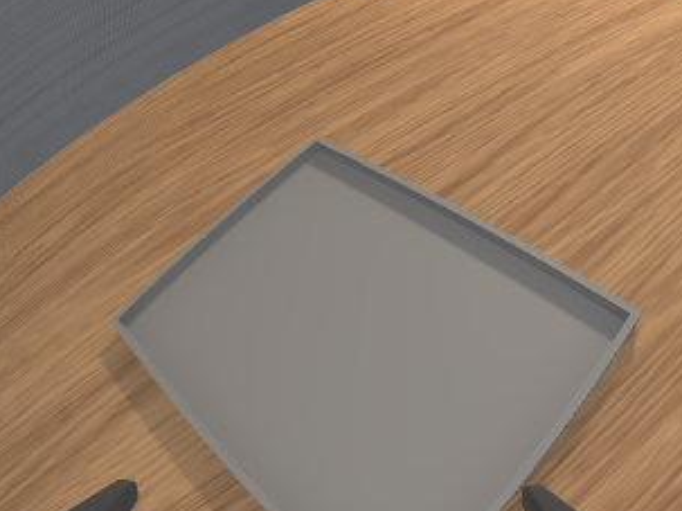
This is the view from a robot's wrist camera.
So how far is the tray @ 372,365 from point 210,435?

Looks like 3.8 inches.

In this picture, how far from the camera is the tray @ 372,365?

It's roughly 11.0 inches from the lens.

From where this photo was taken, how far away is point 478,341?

10.7 inches from the camera.

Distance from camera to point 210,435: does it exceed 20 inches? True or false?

false

